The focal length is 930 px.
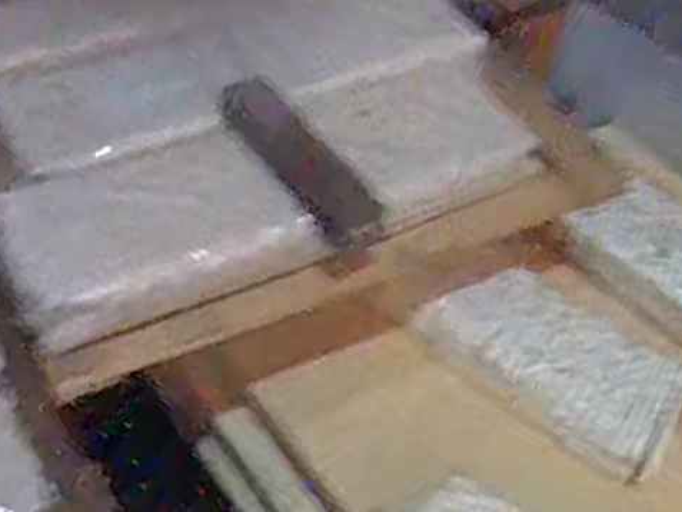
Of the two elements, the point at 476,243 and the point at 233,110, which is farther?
the point at 476,243

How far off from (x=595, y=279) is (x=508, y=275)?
0.061m

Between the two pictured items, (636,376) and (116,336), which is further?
(636,376)

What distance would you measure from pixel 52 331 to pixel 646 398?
354 millimetres

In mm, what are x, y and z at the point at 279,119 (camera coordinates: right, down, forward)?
(-34, -76, 512)

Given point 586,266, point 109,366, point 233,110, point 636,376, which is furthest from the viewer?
point 586,266

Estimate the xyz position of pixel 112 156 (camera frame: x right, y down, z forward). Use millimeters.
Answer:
(-128, -55, 513)

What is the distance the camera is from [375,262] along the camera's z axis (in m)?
0.521

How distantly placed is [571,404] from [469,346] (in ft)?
0.234

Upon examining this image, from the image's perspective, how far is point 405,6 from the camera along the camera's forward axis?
0.673m

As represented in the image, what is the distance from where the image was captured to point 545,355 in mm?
596

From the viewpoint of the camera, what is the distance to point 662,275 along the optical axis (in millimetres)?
641

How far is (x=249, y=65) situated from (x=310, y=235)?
139mm

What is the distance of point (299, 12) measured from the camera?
2.188 ft

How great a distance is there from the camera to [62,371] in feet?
1.454

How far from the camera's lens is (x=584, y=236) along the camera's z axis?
2.156 ft

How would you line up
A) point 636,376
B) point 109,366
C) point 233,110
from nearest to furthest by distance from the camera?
point 109,366, point 233,110, point 636,376

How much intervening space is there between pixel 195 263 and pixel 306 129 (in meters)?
0.099

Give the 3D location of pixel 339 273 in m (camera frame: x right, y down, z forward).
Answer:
(-0.001, 0.010, 0.513)

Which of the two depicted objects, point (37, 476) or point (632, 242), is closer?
point (37, 476)

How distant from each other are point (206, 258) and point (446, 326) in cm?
19.5

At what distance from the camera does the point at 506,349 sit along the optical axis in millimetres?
598

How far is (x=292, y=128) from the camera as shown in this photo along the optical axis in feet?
1.672
